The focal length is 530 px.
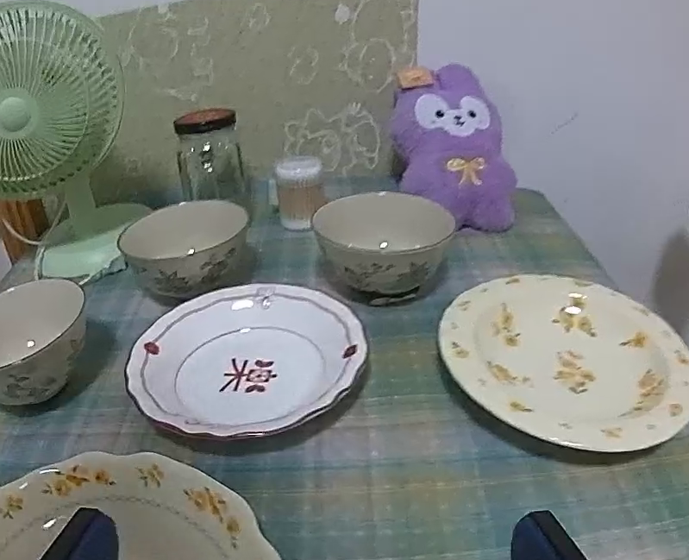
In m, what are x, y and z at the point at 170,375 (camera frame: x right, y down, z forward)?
(-0.132, 0.070, 0.383)

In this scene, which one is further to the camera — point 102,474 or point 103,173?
point 103,173

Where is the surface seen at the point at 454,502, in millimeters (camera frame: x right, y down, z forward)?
(67, 130, 292)

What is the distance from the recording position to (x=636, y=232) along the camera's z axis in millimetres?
775

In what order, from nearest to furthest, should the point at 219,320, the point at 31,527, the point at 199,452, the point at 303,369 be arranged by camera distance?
1. the point at 31,527
2. the point at 199,452
3. the point at 303,369
4. the point at 219,320

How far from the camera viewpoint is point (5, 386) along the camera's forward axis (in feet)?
1.044

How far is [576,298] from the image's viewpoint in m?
0.434

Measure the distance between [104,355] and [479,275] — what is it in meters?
0.361

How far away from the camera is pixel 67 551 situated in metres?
0.080

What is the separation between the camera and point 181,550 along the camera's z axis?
252 mm

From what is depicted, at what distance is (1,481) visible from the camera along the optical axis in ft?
0.995

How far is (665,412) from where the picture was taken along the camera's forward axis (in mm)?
304

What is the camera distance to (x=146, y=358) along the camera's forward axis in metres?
0.374

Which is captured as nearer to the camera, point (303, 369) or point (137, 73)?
point (303, 369)

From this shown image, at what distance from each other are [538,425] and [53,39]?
51.1cm

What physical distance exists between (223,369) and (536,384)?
0.237 meters

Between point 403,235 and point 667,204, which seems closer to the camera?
point 403,235

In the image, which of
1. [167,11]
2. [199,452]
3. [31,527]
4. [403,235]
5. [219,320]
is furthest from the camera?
[167,11]

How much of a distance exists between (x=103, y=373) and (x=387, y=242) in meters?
0.283

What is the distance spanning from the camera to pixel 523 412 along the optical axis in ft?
1.015

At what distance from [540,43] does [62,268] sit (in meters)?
0.666

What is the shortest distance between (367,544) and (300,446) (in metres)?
0.087

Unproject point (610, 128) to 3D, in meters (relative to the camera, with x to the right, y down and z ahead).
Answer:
(0.386, -0.234, 0.691)
